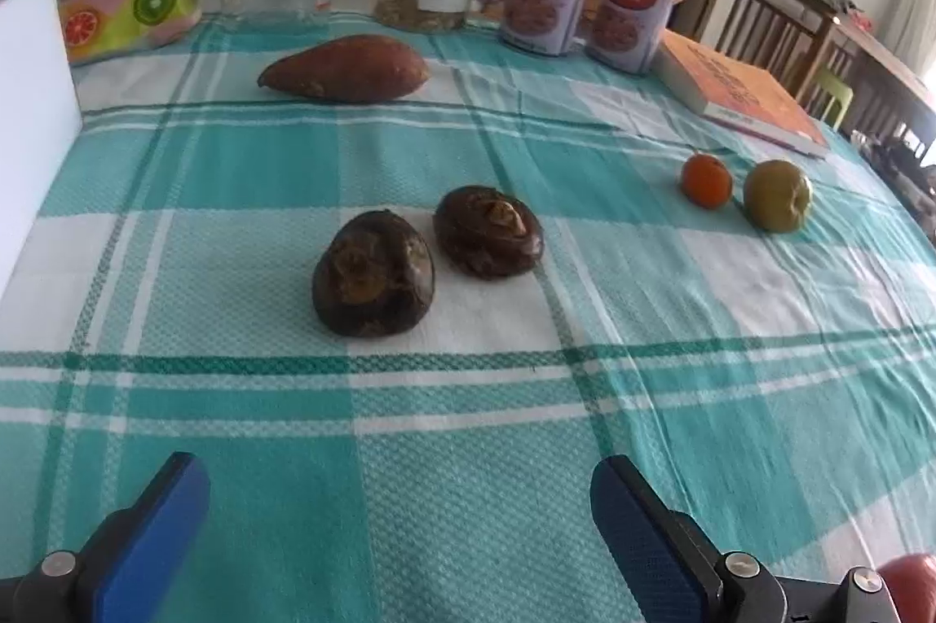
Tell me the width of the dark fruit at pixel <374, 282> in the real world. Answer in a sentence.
A grasp on the dark fruit at pixel <374, 282> requires a jaw opening of about 0.039 meters.
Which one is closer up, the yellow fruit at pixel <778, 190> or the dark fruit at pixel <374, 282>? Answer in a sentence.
Out of the yellow fruit at pixel <778, 190> and the dark fruit at pixel <374, 282>, closest to the camera is the dark fruit.
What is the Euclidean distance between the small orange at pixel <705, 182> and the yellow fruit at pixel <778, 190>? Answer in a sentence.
Between the small orange at pixel <705, 182> and the yellow fruit at pixel <778, 190>, the distance is 0.053 meters.
